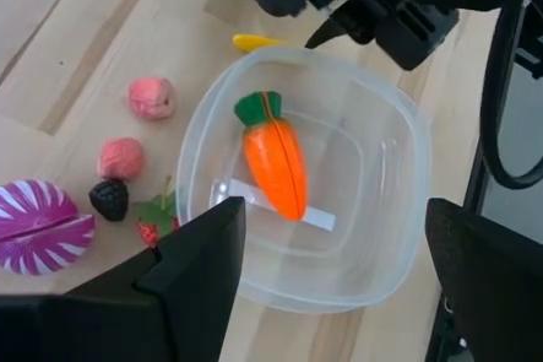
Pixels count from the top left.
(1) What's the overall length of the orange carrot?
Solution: 9.1 centimetres
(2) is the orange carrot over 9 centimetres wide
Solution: no
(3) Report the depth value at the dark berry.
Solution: 24.9 centimetres
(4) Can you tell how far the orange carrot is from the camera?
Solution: 26.6 centimetres
